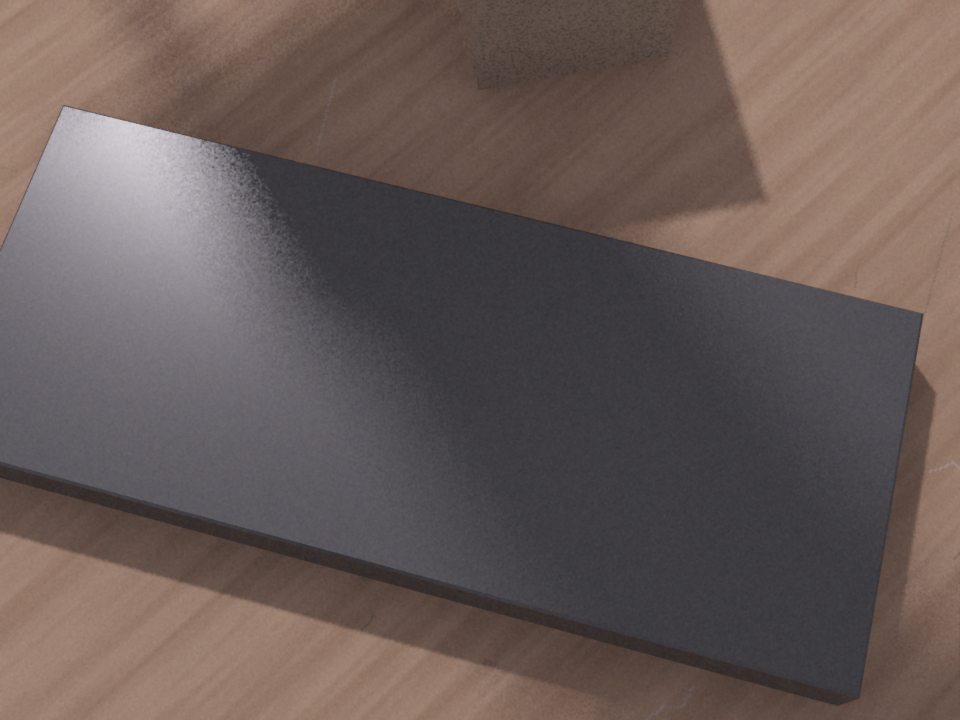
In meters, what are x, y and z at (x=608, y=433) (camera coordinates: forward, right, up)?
(0.342, 0.034, -0.020)

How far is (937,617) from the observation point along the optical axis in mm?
348

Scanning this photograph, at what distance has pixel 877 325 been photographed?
0.353 meters

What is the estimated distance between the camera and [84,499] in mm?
357

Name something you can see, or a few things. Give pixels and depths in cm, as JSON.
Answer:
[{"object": "box", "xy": [456, 400], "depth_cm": 34.6}]

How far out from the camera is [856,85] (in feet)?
1.327

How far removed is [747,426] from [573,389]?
4.7cm

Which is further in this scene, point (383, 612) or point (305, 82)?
point (305, 82)

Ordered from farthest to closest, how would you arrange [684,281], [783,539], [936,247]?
[936,247] > [684,281] > [783,539]

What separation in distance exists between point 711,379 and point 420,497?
84mm

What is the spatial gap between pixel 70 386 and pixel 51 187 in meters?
0.061

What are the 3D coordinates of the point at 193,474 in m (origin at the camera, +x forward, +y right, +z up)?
(0.339, -0.075, -0.030)

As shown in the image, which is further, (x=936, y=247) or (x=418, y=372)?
(x=936, y=247)

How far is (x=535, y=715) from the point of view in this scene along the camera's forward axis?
1.115 ft

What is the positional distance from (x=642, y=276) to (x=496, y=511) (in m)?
0.078

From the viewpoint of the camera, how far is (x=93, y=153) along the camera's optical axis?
0.371 metres

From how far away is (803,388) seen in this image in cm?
34.7

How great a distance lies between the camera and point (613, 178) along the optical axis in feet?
1.292
